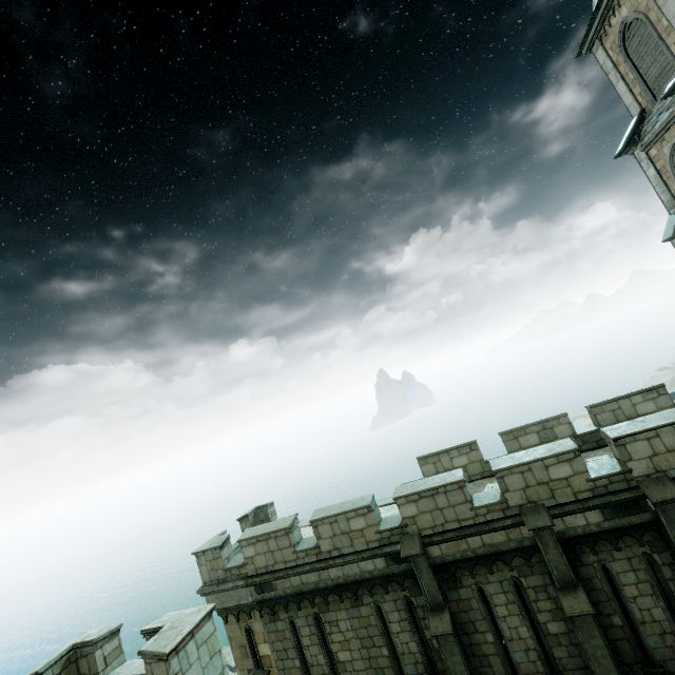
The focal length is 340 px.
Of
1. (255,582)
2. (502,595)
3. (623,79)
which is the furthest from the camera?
(623,79)

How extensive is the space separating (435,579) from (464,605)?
1.13 m

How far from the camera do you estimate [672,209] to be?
623 inches

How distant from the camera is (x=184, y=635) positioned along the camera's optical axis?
20.5ft

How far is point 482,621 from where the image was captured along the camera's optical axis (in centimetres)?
955

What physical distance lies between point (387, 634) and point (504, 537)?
4.99 metres

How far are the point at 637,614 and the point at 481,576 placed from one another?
359 cm

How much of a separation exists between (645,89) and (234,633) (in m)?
28.5

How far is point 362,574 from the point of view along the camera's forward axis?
10.5 m

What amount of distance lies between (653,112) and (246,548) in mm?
25045

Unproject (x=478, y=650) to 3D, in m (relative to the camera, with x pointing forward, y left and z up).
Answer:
(9.55, -3.98, -8.85)

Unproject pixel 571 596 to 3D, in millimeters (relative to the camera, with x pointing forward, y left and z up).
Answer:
(8531, -5905, -6545)

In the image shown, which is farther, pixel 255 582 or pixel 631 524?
pixel 255 582

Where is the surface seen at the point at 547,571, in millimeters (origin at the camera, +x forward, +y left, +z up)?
(9109, -5679, -6305)

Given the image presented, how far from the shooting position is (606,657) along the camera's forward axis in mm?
8133

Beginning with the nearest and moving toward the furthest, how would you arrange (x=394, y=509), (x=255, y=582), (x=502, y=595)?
(x=502, y=595), (x=255, y=582), (x=394, y=509)

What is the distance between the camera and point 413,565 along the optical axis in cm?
993

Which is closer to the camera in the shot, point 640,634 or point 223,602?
point 640,634

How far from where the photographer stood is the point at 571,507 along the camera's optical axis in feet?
28.5

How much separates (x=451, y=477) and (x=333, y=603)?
19.1 feet

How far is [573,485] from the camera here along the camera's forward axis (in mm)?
8820

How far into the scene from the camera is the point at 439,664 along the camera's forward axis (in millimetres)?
9867

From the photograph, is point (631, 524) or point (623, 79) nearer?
point (631, 524)
